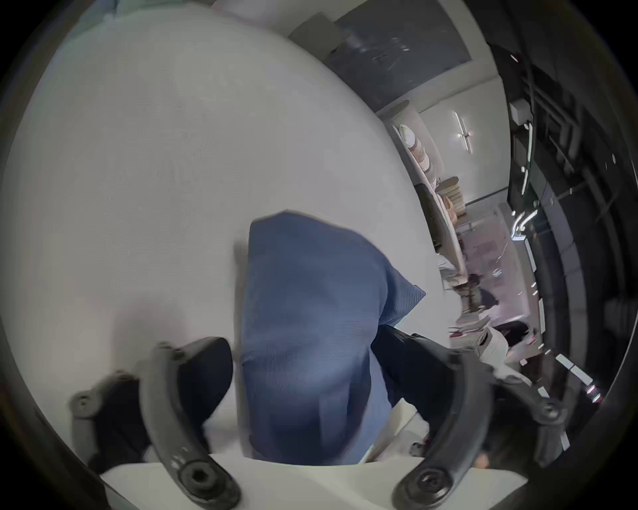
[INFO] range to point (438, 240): 5 ft
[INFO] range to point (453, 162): 10 ft
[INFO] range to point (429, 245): 2 ft
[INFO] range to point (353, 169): 1 ft
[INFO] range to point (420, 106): 7 ft
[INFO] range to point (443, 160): 10 ft
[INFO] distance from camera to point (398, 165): 2 ft
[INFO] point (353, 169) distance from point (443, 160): 13 ft
